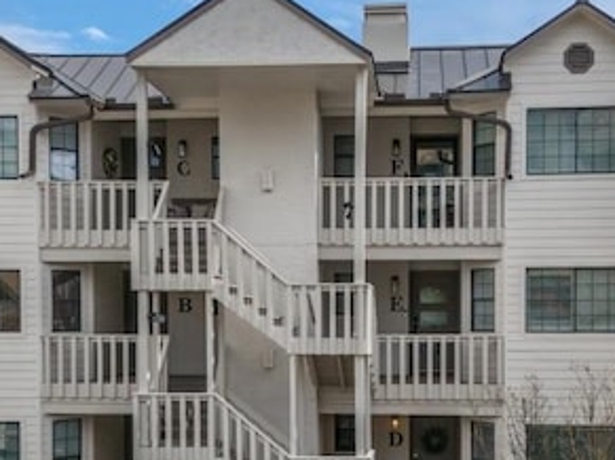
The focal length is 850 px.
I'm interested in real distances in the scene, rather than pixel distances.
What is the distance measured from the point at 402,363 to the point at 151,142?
7256 mm

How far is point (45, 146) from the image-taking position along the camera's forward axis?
671 inches

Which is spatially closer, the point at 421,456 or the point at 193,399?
the point at 193,399

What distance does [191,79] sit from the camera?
15746 millimetres

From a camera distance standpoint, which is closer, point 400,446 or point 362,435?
point 362,435

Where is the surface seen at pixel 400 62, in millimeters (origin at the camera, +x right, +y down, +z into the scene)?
(2044, -3632, 18865)

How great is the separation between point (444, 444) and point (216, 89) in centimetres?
867

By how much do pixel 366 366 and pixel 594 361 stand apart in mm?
4599

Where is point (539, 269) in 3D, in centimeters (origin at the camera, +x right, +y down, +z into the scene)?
(443, 75, 1606)

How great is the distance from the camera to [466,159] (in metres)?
17.0

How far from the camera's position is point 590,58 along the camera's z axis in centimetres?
1614

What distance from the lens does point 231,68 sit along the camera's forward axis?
1504cm

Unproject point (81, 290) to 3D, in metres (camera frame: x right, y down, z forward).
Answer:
(-4.57, 1.24, 17.42)

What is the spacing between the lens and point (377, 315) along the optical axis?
1798 centimetres

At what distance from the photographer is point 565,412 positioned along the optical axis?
615 inches

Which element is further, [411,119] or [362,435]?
[411,119]

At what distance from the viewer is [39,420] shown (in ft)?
54.2

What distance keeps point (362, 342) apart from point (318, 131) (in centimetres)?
451

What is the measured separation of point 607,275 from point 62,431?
11053mm

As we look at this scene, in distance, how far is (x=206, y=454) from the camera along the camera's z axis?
46.8 ft

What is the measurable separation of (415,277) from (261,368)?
428 cm
